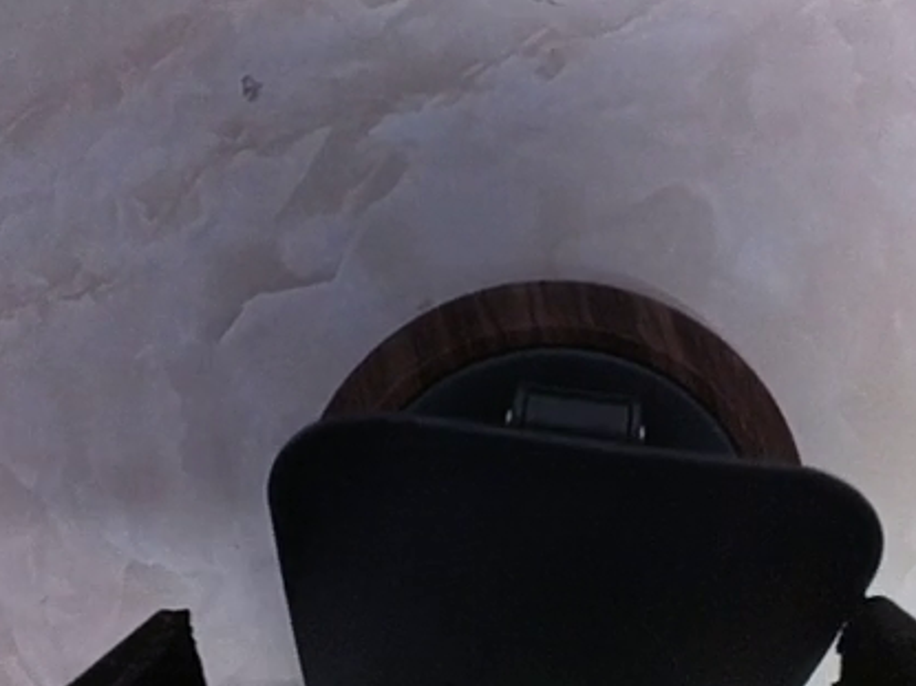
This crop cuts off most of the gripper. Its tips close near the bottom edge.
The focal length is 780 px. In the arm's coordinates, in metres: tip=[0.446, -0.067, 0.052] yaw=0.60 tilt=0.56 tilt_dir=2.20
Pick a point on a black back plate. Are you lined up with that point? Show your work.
Black back plate: pixel (566, 603)
Spot straight below the gripper: (521, 655)
Gap right in the picture ≈ 0.006 m
Gap up in the picture ≈ 0.012 m
Picture right, in the arm's axes = (cos(yaw), sin(yaw)) = (cos(0.60), sin(0.60)) = (0.825, 0.565)
Picture up, in the arm's axes = (-sin(yaw), cos(yaw)) = (-0.565, 0.825)
Move = gap right × picture right + gap up × picture up = 0.006 × (0.825, 0.565) + 0.012 × (-0.565, 0.825) = (-0.002, 0.013) m
Target = tip + move = (0.446, -0.067) + (-0.002, 0.013) = (0.444, -0.054) m
Distance to move = √((-0.002)² + 0.013²) = 0.013 m
Lined up (within 0.02 m)? 0.013 < 0.02, so yes
